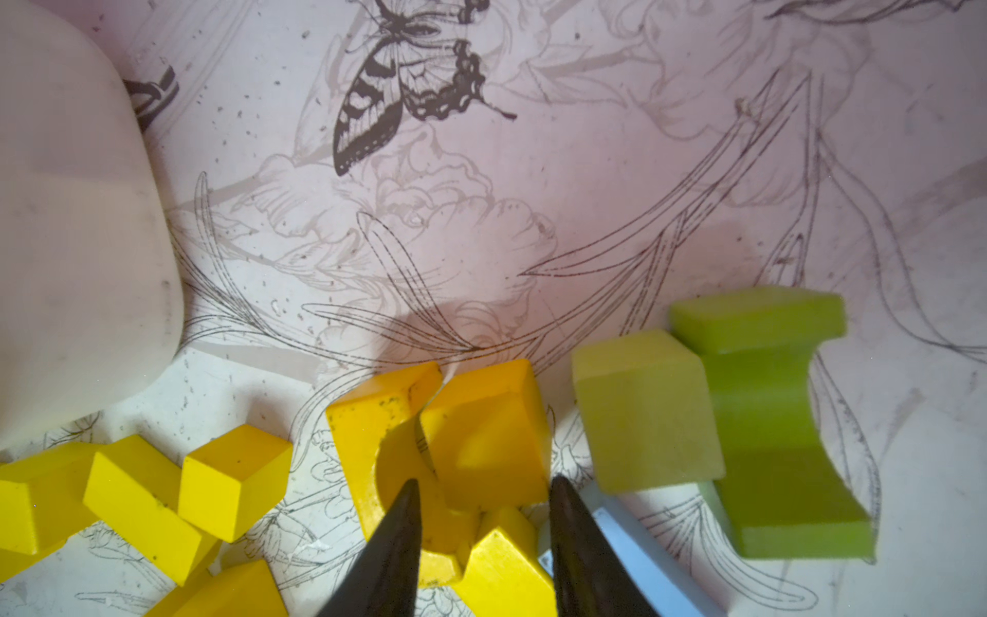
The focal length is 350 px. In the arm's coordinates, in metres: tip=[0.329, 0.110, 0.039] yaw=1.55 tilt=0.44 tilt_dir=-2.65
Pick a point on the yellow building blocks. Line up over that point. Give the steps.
Yellow building blocks: pixel (485, 421)
Where the gripper would land: (487, 498)
Error right in the picture ≈ 0.000 m
Error up in the picture ≈ 0.021 m
Picture right, in the arm's axes = (cos(yaw), sin(yaw)) = (cos(1.55), sin(1.55)) = (0.021, 1.000)
Picture up, in the arm's axes = (-sin(yaw), cos(yaw)) = (-1.000, 0.021)
Move = error right · picture right + error up · picture up = 0.000 · (0.021, 1.000) + 0.021 · (-1.000, 0.021) = (-0.021, 0.000) m
Goal = tip + move = (0.329, 0.110) + (-0.021, 0.000) = (0.308, 0.110) m
Distance to move = √((-0.021)² + 0.000²) = 0.021 m
Lined up already (within 0.02 m)? 0.021 ≥ 0.02, so no
